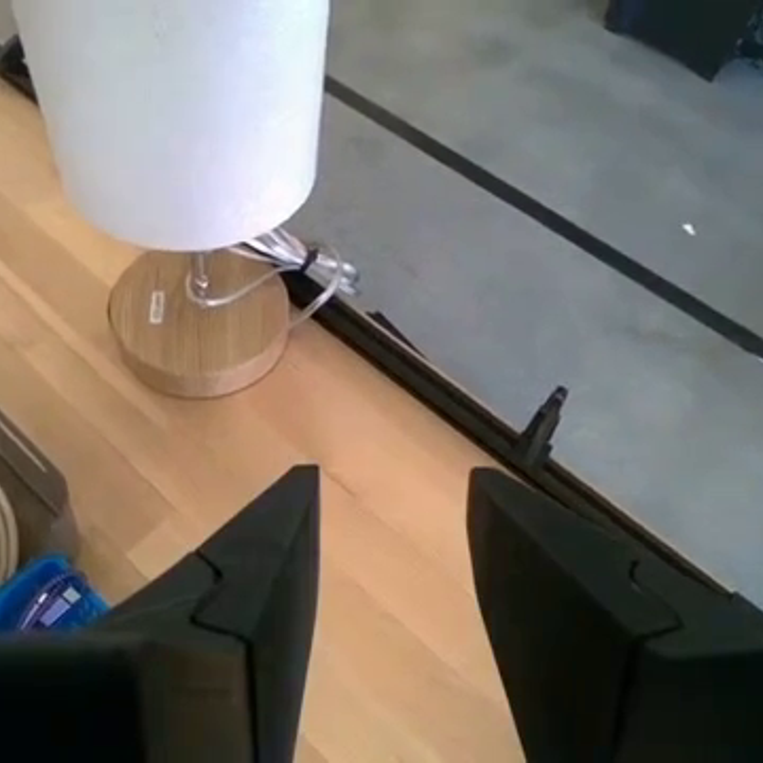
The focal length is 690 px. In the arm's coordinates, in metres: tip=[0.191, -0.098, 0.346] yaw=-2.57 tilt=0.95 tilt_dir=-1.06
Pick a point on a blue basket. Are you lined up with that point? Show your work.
Blue basket: pixel (68, 579)
Where the gripper would land, going straight down: (301, 745)
Offset right in the image ≈ -0.138 m
Offset up in the image ≈ 0.076 m
Image right, in the arm's axes = (cos(yaw), sin(yaw)) = (cos(-2.57), sin(-2.57)) = (-0.841, -0.541)
Image up, in the arm's axes = (-sin(yaw), cos(yaw)) = (0.541, -0.841)
Move = offset right · image right + offset up · image up = -0.138 · (-0.841, -0.541) + 0.076 · (0.541, -0.841) = (0.157, 0.011) m
Target = tip + move = (0.191, -0.098) + (0.157, 0.011) = (0.348, -0.087) m
Length of the move = √(0.157² + 0.011²) = 0.157 m
Lined up (within 0.02 m)? 0.157 ≥ 0.02, so no
